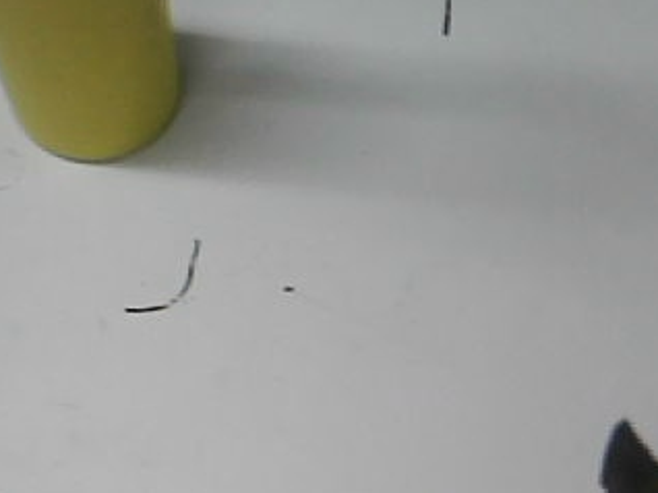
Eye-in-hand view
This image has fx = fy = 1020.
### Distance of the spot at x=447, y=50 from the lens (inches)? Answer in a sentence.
The depth of the spot at x=447, y=50 is 15.8 inches.

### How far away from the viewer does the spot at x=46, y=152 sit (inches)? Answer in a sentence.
Seen from the camera, the spot at x=46, y=152 lies at a depth of 14.6 inches.

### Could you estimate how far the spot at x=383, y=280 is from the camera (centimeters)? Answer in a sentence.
From the viewpoint of this photo, the spot at x=383, y=280 is 35.4 centimeters away.

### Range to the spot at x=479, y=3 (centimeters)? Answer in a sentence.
Relative to the camera, the spot at x=479, y=3 sits at a depth of 41.4 centimeters.

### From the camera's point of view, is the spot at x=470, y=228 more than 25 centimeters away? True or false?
True

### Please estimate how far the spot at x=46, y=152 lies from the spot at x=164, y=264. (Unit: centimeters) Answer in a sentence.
The actual distance between the spot at x=46, y=152 and the spot at x=164, y=264 is close to 6.4 centimeters.

